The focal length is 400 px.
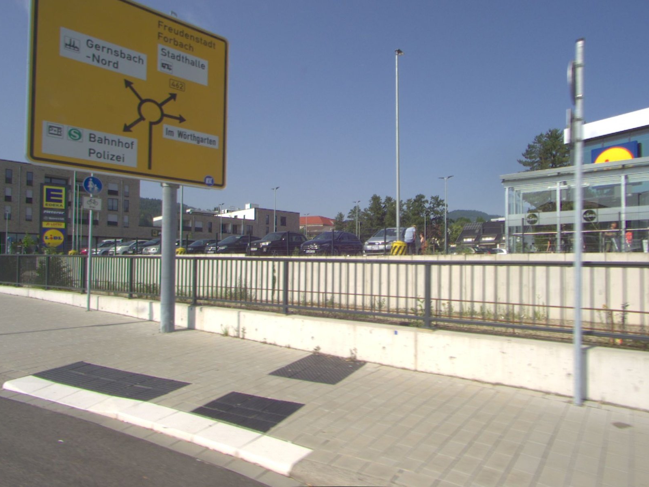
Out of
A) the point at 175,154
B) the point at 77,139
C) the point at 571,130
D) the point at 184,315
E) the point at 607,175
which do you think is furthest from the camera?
the point at 607,175

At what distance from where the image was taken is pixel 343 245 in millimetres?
16767

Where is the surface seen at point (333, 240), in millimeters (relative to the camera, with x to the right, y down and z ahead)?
(417, -100, 17013)

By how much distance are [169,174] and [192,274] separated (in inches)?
636

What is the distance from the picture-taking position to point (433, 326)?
1023 centimetres

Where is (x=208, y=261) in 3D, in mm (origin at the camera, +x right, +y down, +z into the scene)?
(-6238, 977, 21768)

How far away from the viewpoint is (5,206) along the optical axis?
2847 inches

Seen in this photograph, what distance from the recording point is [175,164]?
287 inches

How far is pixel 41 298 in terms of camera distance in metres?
12.0

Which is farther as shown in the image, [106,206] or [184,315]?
[106,206]

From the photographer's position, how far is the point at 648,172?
10.9 m

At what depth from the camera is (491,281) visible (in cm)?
1285

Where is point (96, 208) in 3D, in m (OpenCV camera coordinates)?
(-5.56, -0.82, 10.00)

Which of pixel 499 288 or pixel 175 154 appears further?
pixel 499 288

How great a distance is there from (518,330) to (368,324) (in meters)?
4.14

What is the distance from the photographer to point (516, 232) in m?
12.5

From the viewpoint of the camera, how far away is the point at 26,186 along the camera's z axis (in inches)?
2926

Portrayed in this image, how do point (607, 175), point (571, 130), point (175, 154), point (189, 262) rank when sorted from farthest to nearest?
point (189, 262) > point (607, 175) > point (175, 154) > point (571, 130)

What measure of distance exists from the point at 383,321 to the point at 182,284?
603 cm

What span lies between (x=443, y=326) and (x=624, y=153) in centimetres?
1541

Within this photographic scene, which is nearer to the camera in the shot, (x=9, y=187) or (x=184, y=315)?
(x=184, y=315)

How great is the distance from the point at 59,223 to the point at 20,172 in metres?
39.5

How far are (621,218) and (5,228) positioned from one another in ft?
291
